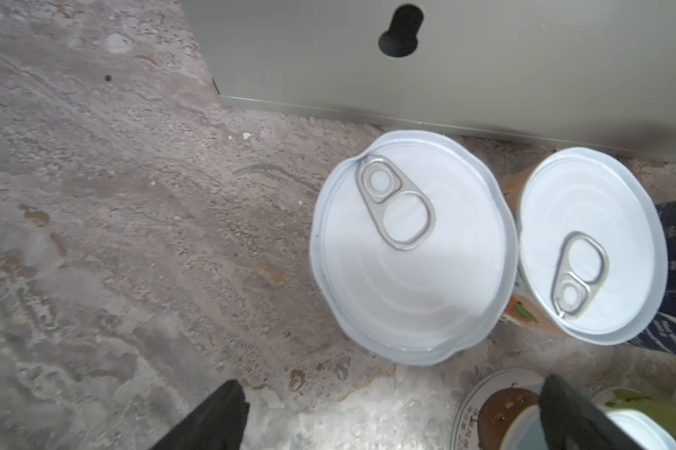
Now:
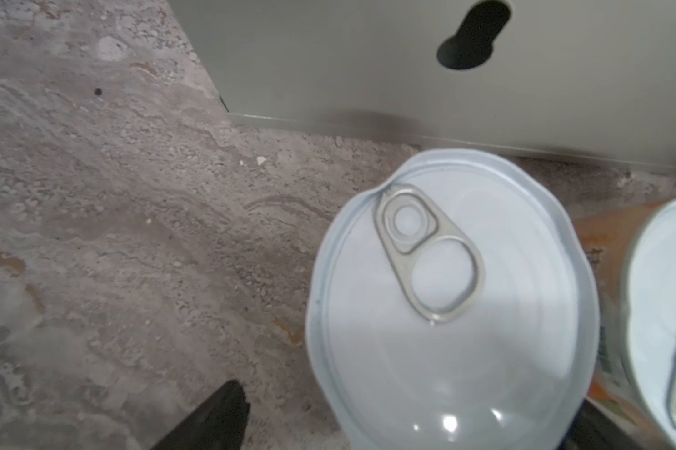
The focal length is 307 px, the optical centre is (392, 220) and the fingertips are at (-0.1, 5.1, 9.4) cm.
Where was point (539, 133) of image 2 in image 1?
[474, 114]
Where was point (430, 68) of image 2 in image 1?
[378, 58]
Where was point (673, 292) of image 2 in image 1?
[558, 219]
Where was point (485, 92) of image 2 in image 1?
[423, 78]
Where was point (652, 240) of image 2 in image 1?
[540, 182]
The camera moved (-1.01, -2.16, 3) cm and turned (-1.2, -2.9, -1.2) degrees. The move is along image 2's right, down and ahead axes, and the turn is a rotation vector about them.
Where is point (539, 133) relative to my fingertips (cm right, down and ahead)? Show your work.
Match in image 1: (474, 114)
Lens distortion: small
Without the rotation = (474, 114) rotated by (1.2, 2.9, 1.2) degrees = (494, 107)
Shift in x = 494 - 539 = -45 px
Pixels from centre = 494 - 392 = 102 px
Depth = (focal length · move right - pixels from centre · move ahead) / shift = (307 · (-1.01) - 102 · 3) / (-45) = (-310.07 - 306) / (-45) = -616.07 / (-45) = 13.7 cm
Right of the camera ≈ 6.6 cm
Down from the camera ≈ -3.6 cm
Offset = (right, down, depth) - fingertips = (6.6, -3.6, 13.7) - (-0.1, 5.1, 9.4) = (6.7, -8.7, 4.3) cm
Would the fingertips close on that exact spot? no
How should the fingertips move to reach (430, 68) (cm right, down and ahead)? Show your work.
Match in image 1: (378, 58)
Lens distortion: small
Without the rotation = (378, 58) rotated by (1.2, 2.9, 1.2) degrees = (397, 50)
Shift in x = 397 - 430 = -33 px
Pixels from centre = 397 - 392 = 5 px
Depth = (focal length · move right - pixels from centre · move ahead) / shift = (307 · (-1.01) - 5 · 3) / (-33) = (-310.07 - 15) / (-33) = -325.07 / (-33) = 9.9 cm
Right of the camera ≈ 1.2 cm
Down from the camera ≈ -4.6 cm
Offset = (right, down, depth) - fingertips = (1.2, -4.6, 9.9) - (-0.1, 5.1, 9.4) = (1.3, -9.7, 0.5) cm
Would the fingertips close on that exact spot? no
